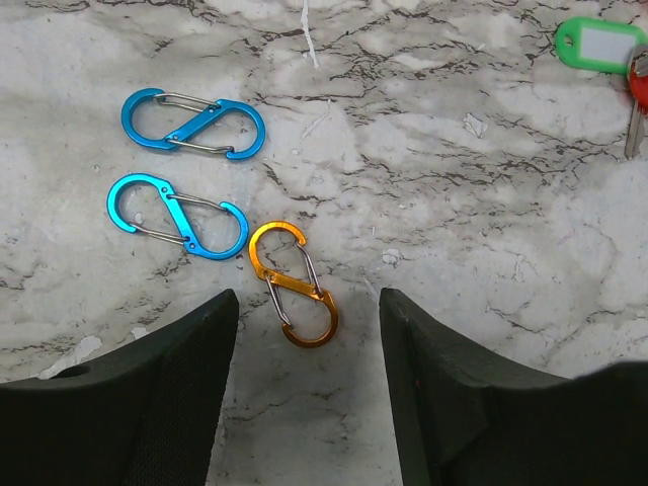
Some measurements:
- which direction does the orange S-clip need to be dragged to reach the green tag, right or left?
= right
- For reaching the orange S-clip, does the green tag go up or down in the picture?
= down
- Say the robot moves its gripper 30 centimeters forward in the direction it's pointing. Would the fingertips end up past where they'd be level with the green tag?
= yes
